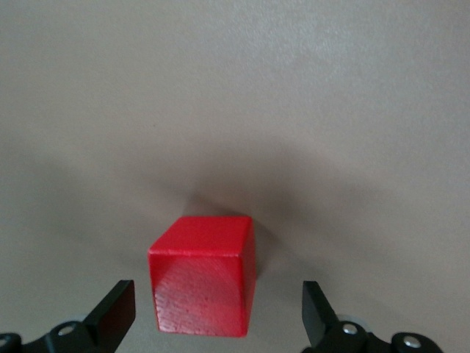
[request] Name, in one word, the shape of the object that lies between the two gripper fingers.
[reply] Cube
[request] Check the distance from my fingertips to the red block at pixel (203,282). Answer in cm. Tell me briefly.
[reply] Roughly 3.3 cm.
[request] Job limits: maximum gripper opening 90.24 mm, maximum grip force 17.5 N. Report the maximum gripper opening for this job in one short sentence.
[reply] The maximum gripper opening is 90.24 mm.
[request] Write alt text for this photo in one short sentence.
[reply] A red block sits on a plain grey surface between two open black gripper fingers.
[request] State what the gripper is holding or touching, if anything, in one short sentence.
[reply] The gripper does not appear to be holding anything, as its fingers are open and apart.
